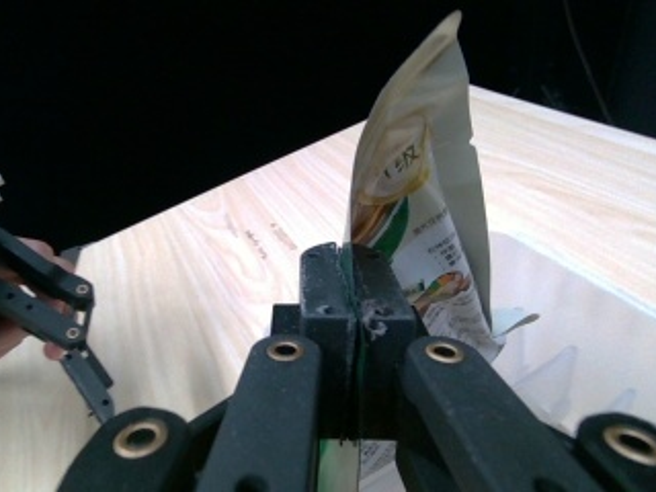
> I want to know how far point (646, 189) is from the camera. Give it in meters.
0.354
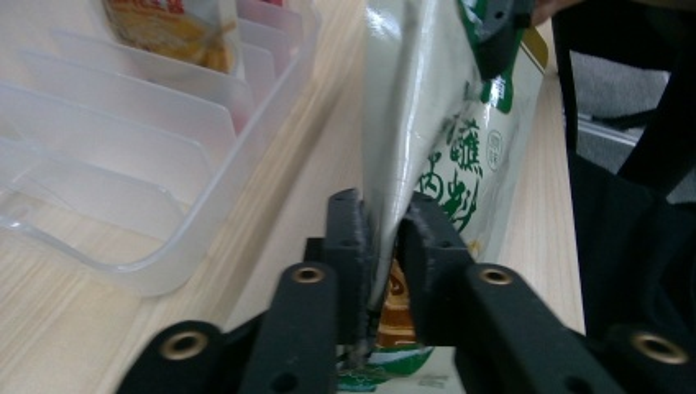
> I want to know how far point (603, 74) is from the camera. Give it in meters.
1.477
